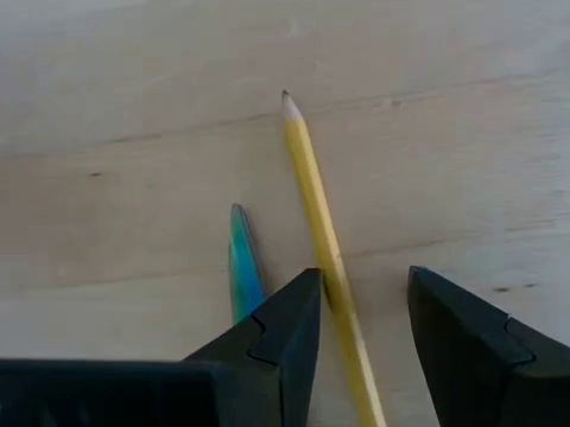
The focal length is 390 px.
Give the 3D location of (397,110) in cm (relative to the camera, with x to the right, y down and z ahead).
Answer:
(3.4, -3.1, 11.4)

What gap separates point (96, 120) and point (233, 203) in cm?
5.5

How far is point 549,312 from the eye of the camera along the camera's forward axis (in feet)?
0.335

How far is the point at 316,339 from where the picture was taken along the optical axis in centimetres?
9.9

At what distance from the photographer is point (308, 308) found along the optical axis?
0.281ft

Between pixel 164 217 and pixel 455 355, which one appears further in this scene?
pixel 164 217

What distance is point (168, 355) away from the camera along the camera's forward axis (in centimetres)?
12.2

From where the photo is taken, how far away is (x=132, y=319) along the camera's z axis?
125 millimetres

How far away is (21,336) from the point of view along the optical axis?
0.132 meters

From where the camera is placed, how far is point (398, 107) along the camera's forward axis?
114 millimetres

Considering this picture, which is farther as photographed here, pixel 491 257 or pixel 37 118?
pixel 37 118

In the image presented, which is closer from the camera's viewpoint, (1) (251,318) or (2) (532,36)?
(1) (251,318)

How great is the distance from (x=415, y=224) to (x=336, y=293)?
31 millimetres

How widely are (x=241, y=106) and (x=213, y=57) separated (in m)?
0.019

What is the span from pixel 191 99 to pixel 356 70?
5.3cm

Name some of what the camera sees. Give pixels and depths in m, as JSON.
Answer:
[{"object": "yellow pencil", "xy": [316, 225], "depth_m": 0.116}]

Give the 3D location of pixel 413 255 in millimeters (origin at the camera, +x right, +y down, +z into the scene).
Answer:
(38, 12, 110)

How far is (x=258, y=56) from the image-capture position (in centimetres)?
12.4
